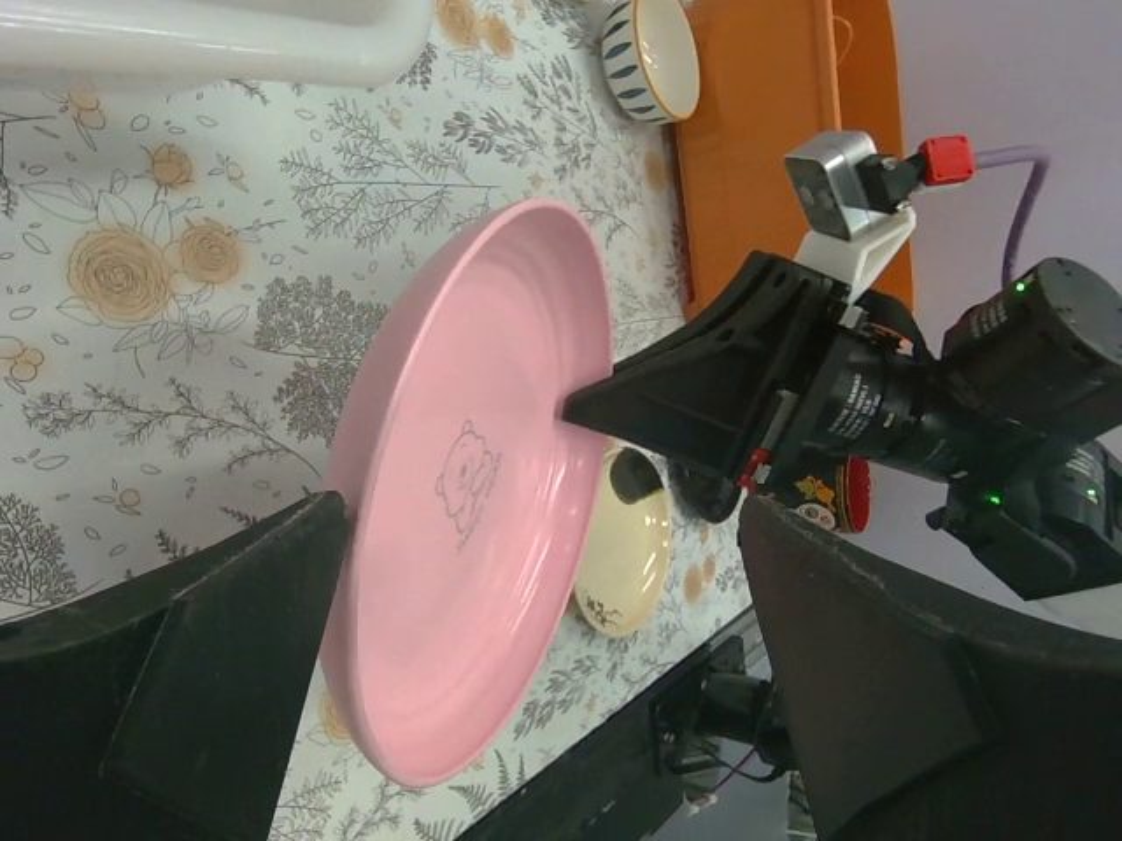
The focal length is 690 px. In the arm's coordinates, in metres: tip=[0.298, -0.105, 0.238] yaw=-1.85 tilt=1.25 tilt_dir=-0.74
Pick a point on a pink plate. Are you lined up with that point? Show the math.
Pink plate: pixel (465, 482)
Spot straight below the gripper: (117, 511)
Gap right in the picture ≈ 0.062 m
Gap up in the picture ≈ 0.012 m
Picture right, in the arm's axes = (cos(yaw), sin(yaw)) = (cos(-1.85), sin(-1.85)) = (-0.276, -0.961)
Picture up, in the arm's axes = (-sin(yaw), cos(yaw)) = (0.961, -0.276)
Move = gap right * picture right + gap up * picture up = 0.062 * (-0.276, -0.961) + 0.012 * (0.961, -0.276) = (-0.006, -0.063) m
New position = tip + move = (0.298, -0.105) + (-0.006, -0.063) = (0.292, -0.168) m
Length of the move = sqrt((-0.006)^2 + (-0.063)^2) = 0.063 m
Lined up (within 0.02 m)? 0.063 >= 0.02, so no
